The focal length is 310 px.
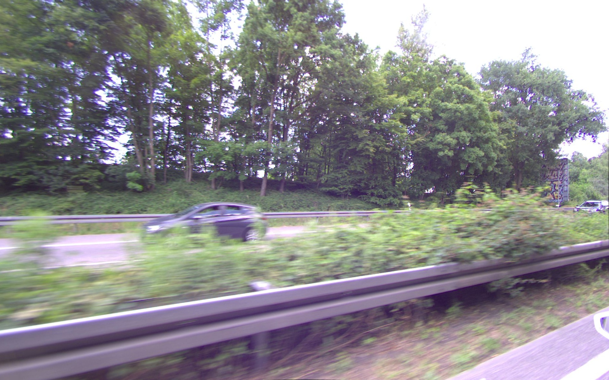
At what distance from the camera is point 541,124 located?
3484cm

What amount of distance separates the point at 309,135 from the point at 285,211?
14081 millimetres

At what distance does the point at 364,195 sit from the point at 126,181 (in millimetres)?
17362

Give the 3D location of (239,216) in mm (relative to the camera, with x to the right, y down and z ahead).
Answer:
(-2390, 832, 11002)

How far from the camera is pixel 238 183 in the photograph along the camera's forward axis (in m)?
22.5

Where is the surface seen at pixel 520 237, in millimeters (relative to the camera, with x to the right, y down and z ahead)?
(2625, 540, 3830)

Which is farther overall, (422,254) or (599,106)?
(599,106)

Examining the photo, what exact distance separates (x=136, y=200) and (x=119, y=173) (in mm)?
3306

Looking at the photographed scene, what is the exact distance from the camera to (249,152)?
65.1ft

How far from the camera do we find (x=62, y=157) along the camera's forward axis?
1594cm

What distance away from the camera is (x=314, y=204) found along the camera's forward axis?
75.8 feet

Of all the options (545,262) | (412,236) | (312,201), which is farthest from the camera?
(312,201)

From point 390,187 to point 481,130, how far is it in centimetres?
889

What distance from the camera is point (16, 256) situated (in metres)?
8.22

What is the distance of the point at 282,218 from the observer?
38.6ft

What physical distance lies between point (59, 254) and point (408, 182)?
85.4 feet

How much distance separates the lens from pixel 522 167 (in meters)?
39.3

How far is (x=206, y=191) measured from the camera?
1997 cm

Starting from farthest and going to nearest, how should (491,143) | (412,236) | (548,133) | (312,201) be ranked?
(548,133) → (491,143) → (312,201) → (412,236)

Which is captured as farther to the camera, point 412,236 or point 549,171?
point 549,171

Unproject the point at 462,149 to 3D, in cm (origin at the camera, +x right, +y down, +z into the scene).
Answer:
(1339, -352, 2684)

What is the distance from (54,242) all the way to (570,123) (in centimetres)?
4185

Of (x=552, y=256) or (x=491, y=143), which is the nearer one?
(x=552, y=256)
